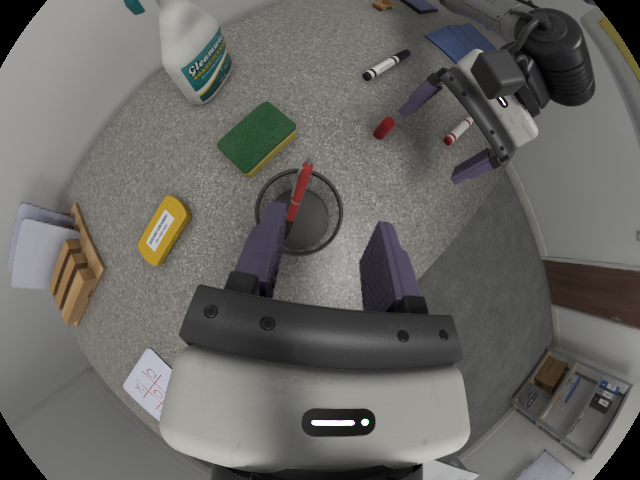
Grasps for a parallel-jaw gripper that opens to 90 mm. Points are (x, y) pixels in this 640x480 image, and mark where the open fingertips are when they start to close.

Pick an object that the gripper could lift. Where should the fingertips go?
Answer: [[370, 122], [391, 139]]

